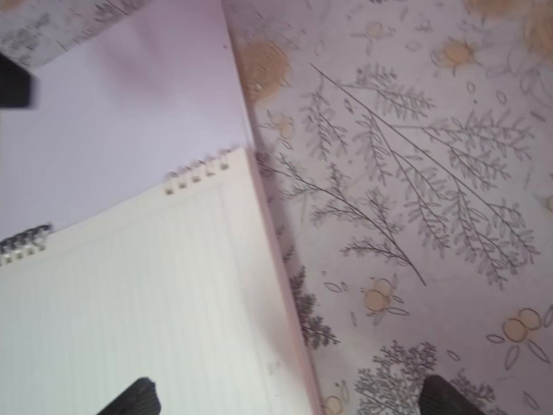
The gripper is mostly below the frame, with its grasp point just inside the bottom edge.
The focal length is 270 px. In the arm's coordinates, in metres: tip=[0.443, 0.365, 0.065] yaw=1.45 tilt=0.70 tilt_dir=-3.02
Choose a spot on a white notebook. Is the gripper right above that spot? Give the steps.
White notebook: at (151, 292)
Going straight down, the gripper lands at: (307, 364)
Error right in the image ≈ -0.098 m
Error up in the image ≈ 0.034 m
Image right, in the arm's axes = (cos(yaw), sin(yaw)) = (cos(1.45), sin(1.45)) = (0.121, 0.993)
Image up, in the arm's axes = (-sin(yaw), cos(yaw)) = (-0.993, 0.121)
Move = error right × image right + error up × image up = -0.098 × (0.121, 0.993) + 0.034 × (-0.993, 0.121) = (-0.046, -0.093) m
Target = tip + move = (0.443, 0.365) + (-0.046, -0.093) = (0.397, 0.272) m
Distance to move = √((-0.046)² + (-0.093)²) = 0.104 m
Lined up (within 0.02 m)? 0.104 ≥ 0.02, so no
